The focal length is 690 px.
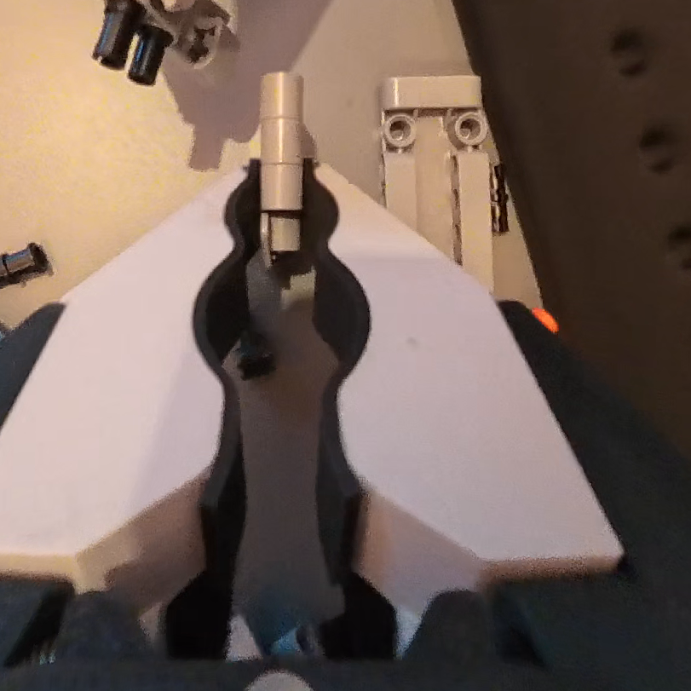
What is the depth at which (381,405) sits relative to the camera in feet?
0.27

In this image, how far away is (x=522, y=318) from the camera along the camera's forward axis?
0.311 feet

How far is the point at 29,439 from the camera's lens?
0.245 feet

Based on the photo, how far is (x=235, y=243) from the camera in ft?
0.34

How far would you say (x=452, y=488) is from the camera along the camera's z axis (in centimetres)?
7.4

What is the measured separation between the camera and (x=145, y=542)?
0.07 m

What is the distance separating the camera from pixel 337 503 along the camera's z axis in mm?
76
